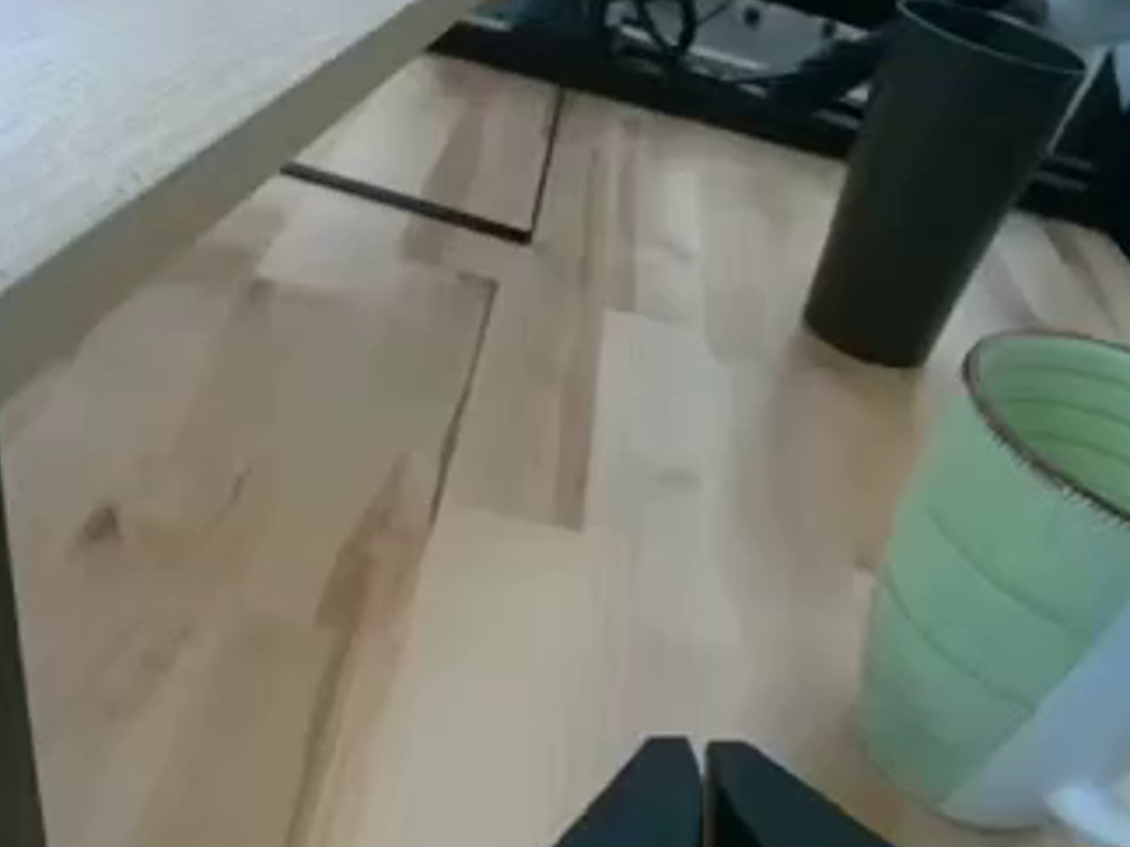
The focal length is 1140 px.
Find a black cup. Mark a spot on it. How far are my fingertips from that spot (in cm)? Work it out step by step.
Where the fingertips would meet: pixel (703, 786), depth ≈ 11.0 cm
Black cup: pixel (981, 82), depth ≈ 41.8 cm
Forward = object depth - fingertip depth = 41.8 - 11.0 = 30.8 cm
Right of the fingertips ≈ 13.2 cm
Down from the fingertips ≈ -20.7 cm
Distance = sqrt(forward^2 + right^2 + down^2) = sqrt(30.8^2 + 13.2^2 + (-20.7)^2) = 39.4 cm
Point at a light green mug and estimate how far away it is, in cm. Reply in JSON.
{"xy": [1114, 593], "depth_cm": 22.6}
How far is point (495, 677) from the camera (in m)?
0.263
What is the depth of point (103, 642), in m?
0.247
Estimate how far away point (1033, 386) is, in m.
0.275
